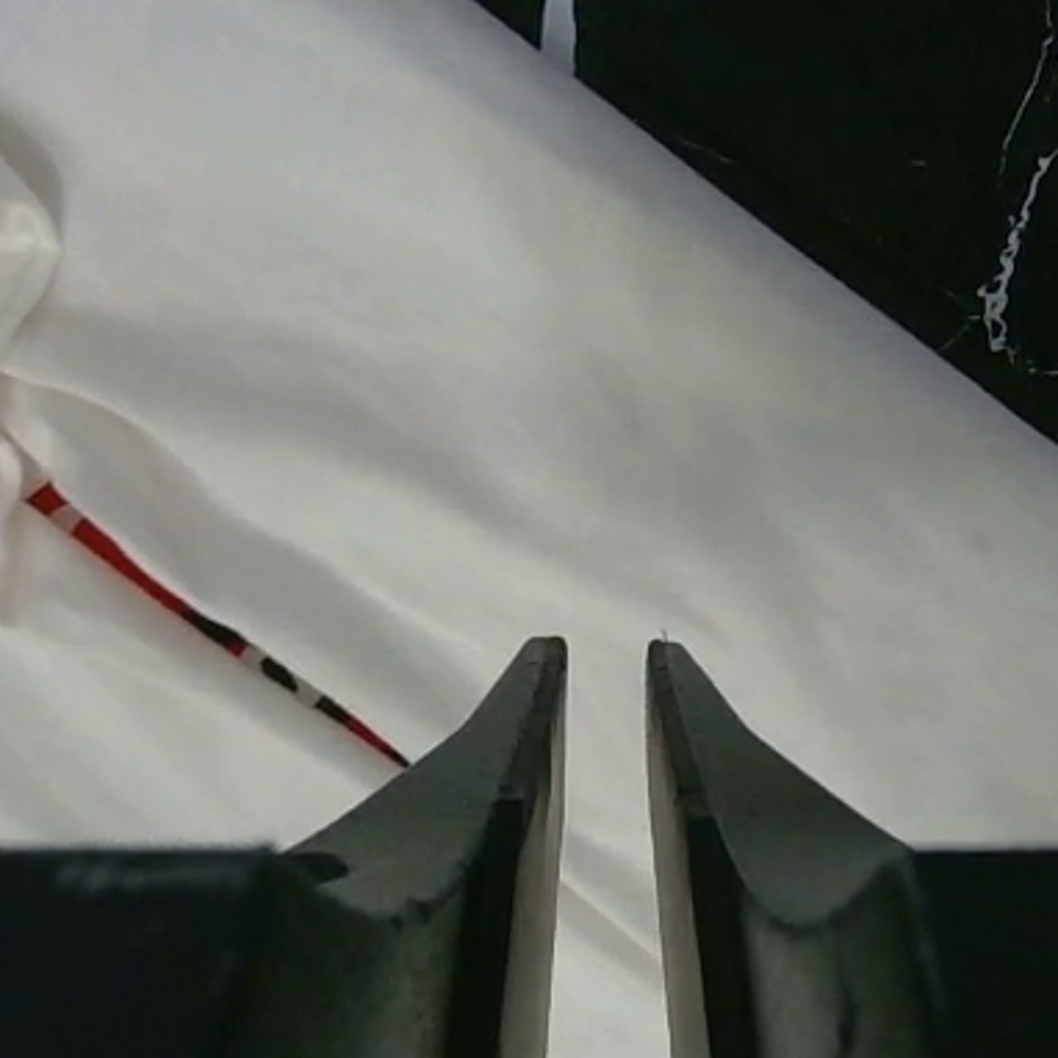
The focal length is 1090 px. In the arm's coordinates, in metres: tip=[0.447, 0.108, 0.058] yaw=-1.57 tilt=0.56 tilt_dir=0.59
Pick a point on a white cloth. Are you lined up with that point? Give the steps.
White cloth: at (402, 358)
Going straight down, the gripper lands at: (680, 550)
Gap right in the image ~ -0.049 m
Gap up in the image ~ 0.029 m
Image right, in the arm's axes = (cos(yaw), sin(yaw)) = (cos(-1.57), sin(-1.57)) = (0.001, -1.000)
Image up, in the arm's axes = (-sin(yaw), cos(yaw)) = (1.000, 0.001)
Move = gap right * image right + gap up * image up = -0.049 * (0.001, -1.000) + 0.029 * (1.000, 0.001) = (0.029, 0.049) m
New position = tip + move = (0.447, 0.108) + (0.029, 0.049) = (0.476, 0.157) m
Distance to move = sqrt(0.029**2 + 0.049**2) = 0.057 m
Lined up (within 0.02 m)? 0.057 >= 0.02, so no
